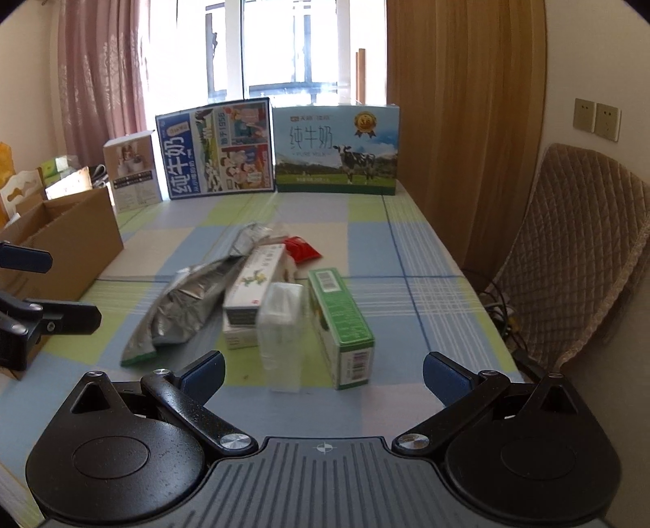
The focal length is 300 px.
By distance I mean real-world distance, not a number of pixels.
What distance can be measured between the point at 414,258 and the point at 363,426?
279mm

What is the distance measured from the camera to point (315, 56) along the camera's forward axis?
2474mm

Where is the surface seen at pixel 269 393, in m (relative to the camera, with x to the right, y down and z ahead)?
(-0.049, 0.100, 0.253)

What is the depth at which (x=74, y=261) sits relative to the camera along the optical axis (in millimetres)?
348

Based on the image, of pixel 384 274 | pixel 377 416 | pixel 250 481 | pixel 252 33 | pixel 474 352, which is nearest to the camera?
pixel 250 481

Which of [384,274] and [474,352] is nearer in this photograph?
[474,352]

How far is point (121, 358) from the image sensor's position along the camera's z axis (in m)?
0.269

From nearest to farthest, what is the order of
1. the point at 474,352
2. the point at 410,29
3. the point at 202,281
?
the point at 474,352
the point at 202,281
the point at 410,29

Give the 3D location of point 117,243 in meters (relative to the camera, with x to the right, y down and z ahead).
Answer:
(-0.384, -0.070, 0.464)

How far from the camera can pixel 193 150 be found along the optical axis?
0.613m

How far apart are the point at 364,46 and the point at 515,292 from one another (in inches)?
38.06

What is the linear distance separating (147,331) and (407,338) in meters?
0.263

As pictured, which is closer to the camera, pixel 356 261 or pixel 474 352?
pixel 474 352

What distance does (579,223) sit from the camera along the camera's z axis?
0.517 metres

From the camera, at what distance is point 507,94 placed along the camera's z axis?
61.3cm

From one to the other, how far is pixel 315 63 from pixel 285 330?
3.223 m

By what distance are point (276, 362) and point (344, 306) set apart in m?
0.077

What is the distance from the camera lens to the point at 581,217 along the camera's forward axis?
0.511 meters

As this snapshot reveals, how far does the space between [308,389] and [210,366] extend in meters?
0.163

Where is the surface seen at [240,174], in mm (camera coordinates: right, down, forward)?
(-196, -246, 655)

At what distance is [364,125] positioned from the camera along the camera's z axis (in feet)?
1.868

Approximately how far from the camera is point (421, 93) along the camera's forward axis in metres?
0.635

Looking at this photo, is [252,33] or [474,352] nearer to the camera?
[474,352]
